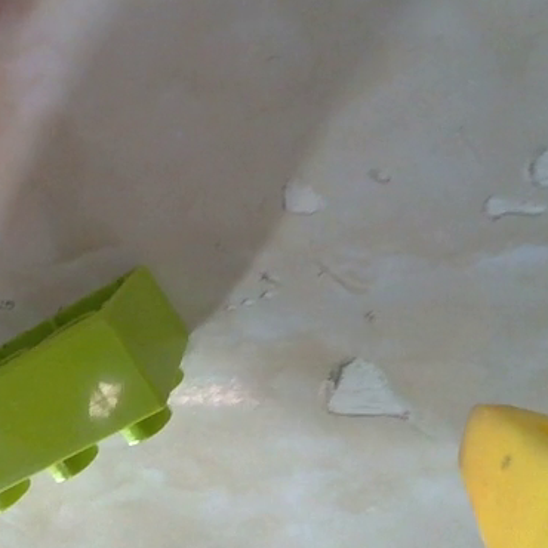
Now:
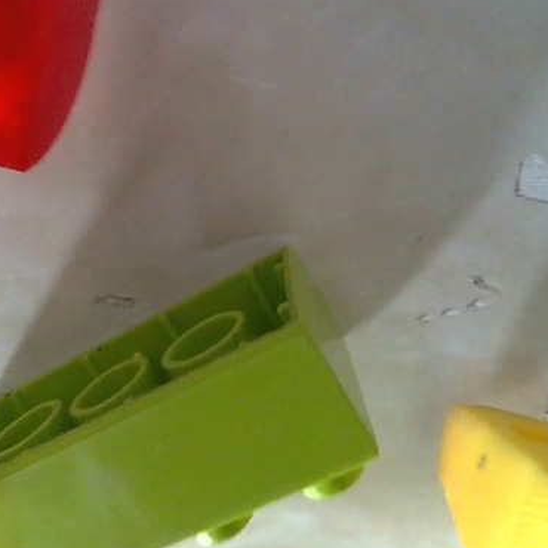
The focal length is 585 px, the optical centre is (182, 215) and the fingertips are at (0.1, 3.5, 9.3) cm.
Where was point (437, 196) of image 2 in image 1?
[227, 213]
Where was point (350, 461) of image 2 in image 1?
[146, 410]
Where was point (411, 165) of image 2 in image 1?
[205, 190]
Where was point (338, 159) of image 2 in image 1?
[153, 188]
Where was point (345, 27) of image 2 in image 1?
[149, 91]
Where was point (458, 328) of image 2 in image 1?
[254, 314]
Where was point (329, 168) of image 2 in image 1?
[147, 195]
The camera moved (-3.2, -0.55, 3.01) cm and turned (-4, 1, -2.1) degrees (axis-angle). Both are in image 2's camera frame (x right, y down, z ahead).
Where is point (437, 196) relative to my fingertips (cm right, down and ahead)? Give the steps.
Same point in image 1: (227, 213)
Lens distortion: small
Without the rotation = (227, 213) rotated by (4, -1, 2.1) degrees = (218, 174)
Parallax in x = 218 - 437 = -219 px
Pixels from centre = 218 - 182 = 36 px
Depth = (focal length * move right - pixels from centre * move ahead) / parallax = (585 * (-3.2) - 36 * 3.01) / (-219) = (-1872 - 108.36) / (-219) = -1980.36 / (-219) = 9.0 cm
Right of the camera = (x - centre x) * depth / focal length = (437 - 182) * 9.0 / 585 = 3.9 cm
Down from the camera = (y - centre y) * depth / focal length = (196 - 215) * 9.0 / 585 = -0.3 cm
Offset = (right, down, depth) - fingertips = (3.9, -0.3, 9.0) - (0.1, 3.5, 9.3) = (3.8, -3.8, -0.3) cm
If I closed now, would that point be between the fingertips? no
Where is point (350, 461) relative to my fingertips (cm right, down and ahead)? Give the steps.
Same point in image 1: (146, 410)
Lens distortion: small
Without the rotation = (146, 410) rotated by (4, -1, 2.1) degrees = (130, 364)
Parallax in x = 130 - 350 = -220 px
Pixels from centre = 130 - 182 = -52 px
Depth = (focal length * move right - pixels from centre * move ahead) / parallax = (585 * (-3.2) - (-52) * 3.01) / (-220) = (-1872 - (-156.52)) / (-220) = -1715.48 / (-220) = 7.8 cm
Right of the camera = (x - centre x) * depth / focal length = (350 - 182) * 7.8 / 585 = 2.2 cm
Down from the camera = (y - centre y) * depth / focal length = (461 - 215) * 7.8 / 585 = 3.3 cm
Offset = (right, down, depth) - fingertips = (2.2, 3.3, 7.8) - (0.1, 3.5, 9.3) = (2.1, -0.2, -1.5) cm
If I closed now, would that point be between the fingertips? maybe
